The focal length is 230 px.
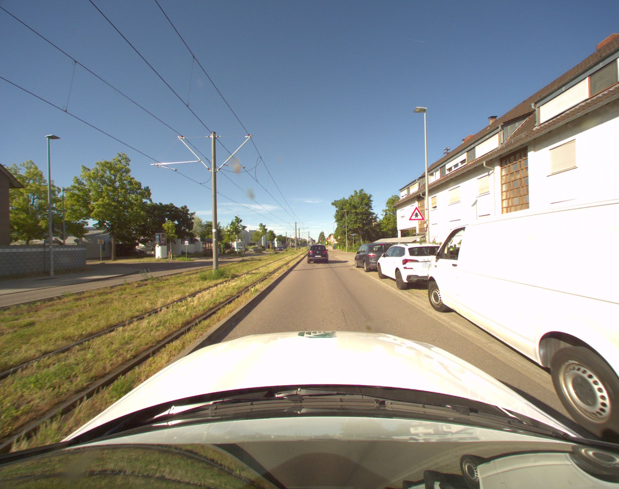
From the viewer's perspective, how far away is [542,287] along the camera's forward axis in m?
2.22

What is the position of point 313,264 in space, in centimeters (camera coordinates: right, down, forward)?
(-1, 173, 1883)

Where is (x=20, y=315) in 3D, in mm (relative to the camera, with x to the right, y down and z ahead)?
(-7235, 1767, 5713)

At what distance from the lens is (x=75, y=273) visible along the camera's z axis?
630 inches

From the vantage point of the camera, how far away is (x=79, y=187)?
1195 inches

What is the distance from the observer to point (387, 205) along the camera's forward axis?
166ft

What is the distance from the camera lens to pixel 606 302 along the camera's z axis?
66.4 inches

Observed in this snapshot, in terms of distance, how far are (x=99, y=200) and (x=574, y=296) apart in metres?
37.7

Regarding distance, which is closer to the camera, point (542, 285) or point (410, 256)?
point (542, 285)

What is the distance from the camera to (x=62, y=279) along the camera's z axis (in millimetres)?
13725

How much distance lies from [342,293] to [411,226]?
25115 mm

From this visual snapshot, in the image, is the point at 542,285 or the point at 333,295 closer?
the point at 542,285

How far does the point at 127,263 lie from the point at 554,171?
39.8m

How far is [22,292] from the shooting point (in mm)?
10094

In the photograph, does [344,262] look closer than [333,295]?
No

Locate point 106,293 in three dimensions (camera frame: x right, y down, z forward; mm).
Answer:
(-7585, 1818, 8476)

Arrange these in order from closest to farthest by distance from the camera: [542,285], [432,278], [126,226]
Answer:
1. [542,285]
2. [432,278]
3. [126,226]

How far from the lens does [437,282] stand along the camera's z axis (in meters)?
5.00

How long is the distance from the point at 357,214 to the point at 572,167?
1437 inches

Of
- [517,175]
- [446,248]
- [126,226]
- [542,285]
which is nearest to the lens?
[542,285]

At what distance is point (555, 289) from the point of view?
208cm

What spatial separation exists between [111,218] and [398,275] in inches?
1453

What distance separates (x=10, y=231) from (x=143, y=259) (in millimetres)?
17262
